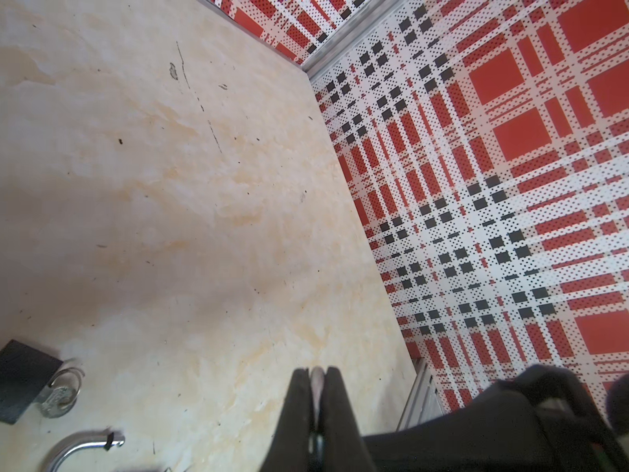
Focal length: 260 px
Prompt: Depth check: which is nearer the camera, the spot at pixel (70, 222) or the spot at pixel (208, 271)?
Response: The spot at pixel (70, 222) is nearer.

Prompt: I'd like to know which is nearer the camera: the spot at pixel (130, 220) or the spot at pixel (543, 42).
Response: It's the spot at pixel (130, 220).

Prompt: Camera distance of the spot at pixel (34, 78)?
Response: The depth is 207 mm.

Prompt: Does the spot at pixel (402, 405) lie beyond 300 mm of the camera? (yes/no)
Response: Yes

